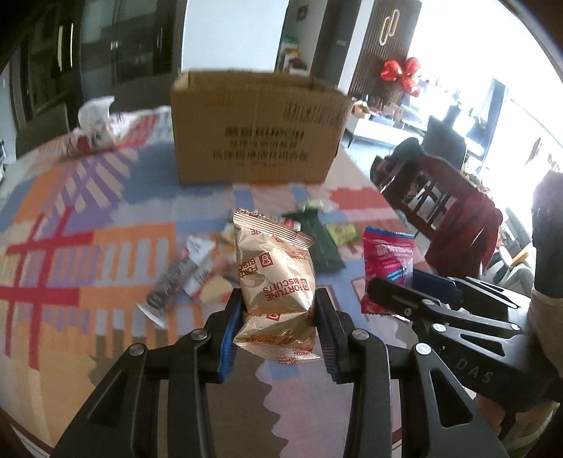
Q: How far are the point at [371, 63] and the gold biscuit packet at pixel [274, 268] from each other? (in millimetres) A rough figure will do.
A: About 2755 millimeters
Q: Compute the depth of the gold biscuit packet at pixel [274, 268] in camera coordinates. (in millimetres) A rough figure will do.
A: About 100 millimeters
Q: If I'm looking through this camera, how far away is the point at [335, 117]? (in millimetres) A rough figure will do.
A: About 246 millimeters
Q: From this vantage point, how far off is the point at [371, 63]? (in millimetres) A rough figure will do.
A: About 1676 millimeters
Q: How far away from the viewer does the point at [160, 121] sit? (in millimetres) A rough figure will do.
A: About 440 millimeters
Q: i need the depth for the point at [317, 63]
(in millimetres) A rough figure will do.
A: About 2484 millimeters
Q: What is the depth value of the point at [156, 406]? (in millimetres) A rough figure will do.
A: About 51 millimeters
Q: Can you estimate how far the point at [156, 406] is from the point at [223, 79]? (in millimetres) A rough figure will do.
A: About 408 millimeters
